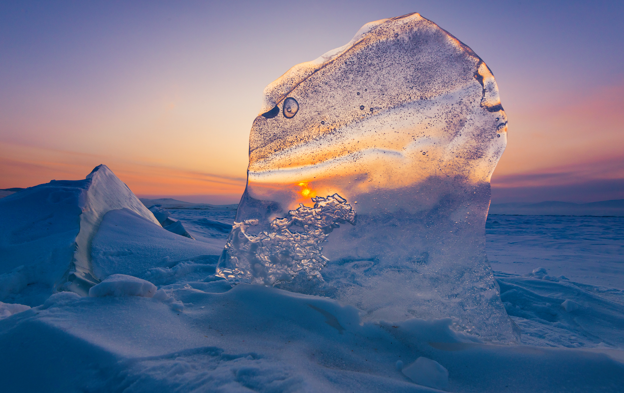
**Which lies at a shorter distance from the camera: the spot at <345, 291> or the spot at <402, 338>? Answer in JSON.**
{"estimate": "spot at <402, 338>"}

**Compute the depth of the ice fragment on ground at <384, 163> in camera coordinates. (in inches) Answer in JSON.**
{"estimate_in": 32}

**What distance is the spot at <491, 134> from the camera at? (in inches) Answer in JSON.**
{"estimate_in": 30}

**From the camera, how far is the spot at <355, 134>? (in inches) Answer in JSON.**
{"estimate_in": 33}

**Distance, the ice fragment on ground at <384, 163> to the spot at <402, 338>? (in inches) Answer in JSON.**
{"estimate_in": 16}

**How far from the spot at <345, 291> is the spot at <355, 134>? (in inches) Answer in JSON.**
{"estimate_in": 15}

